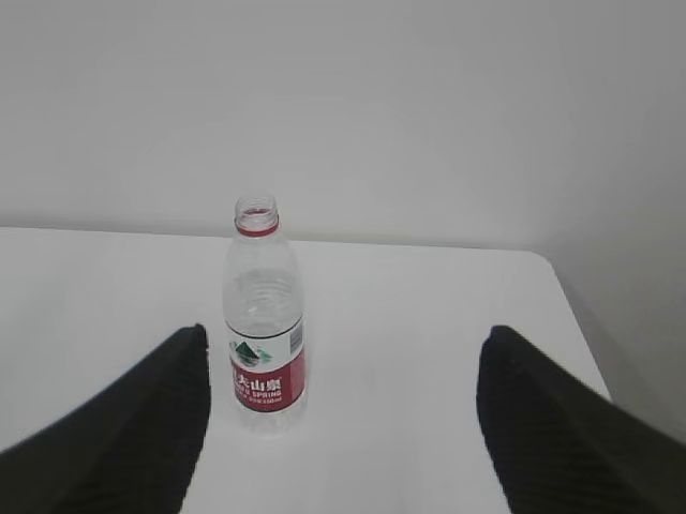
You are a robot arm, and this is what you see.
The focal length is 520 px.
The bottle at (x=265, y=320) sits 39.4 cm from the camera.
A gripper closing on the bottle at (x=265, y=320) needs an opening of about 5.9 cm.
